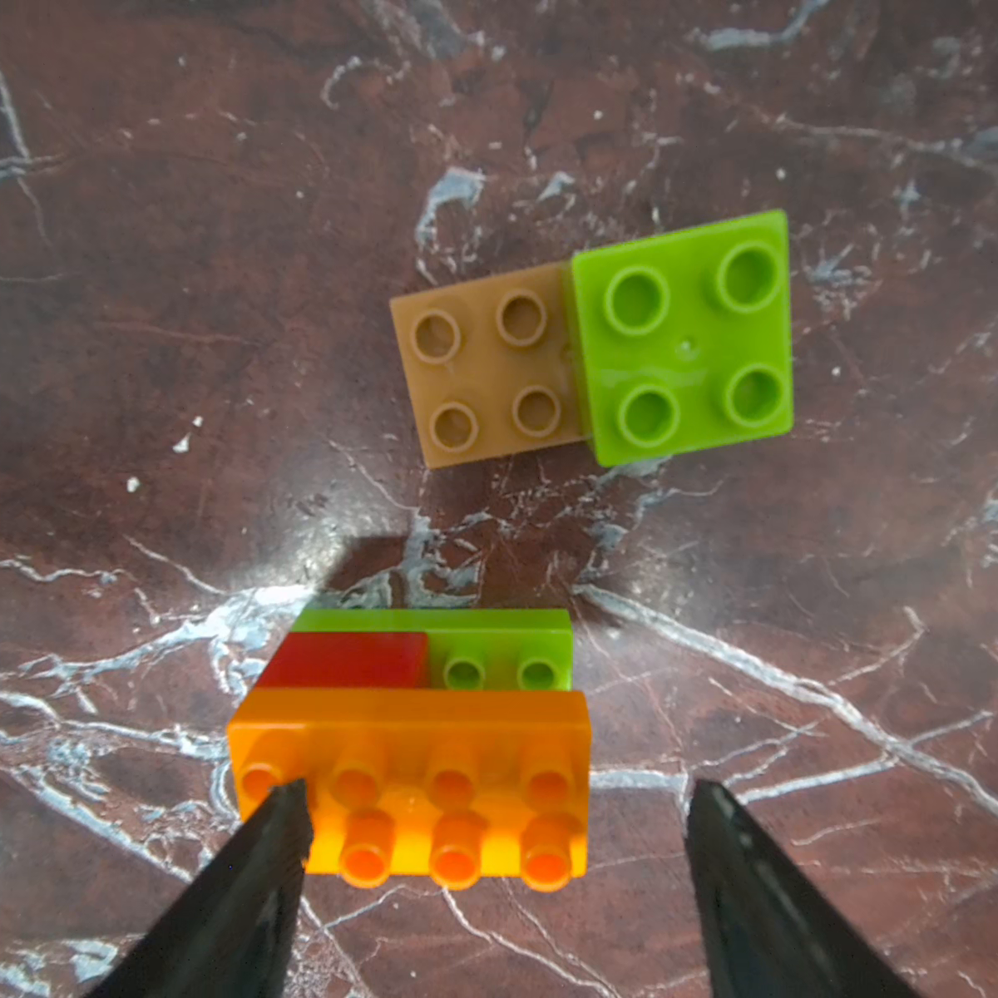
[INFO] in-hand camera vertical offset from the gripper's centerline to the lime green brick at [683, 299]: Up 7cm.
[INFO] the lime green brick at [683, 299] depth from viewpoint: 8cm.
[INFO] the lime green brick at [683, 299] left or right of hand: Right.
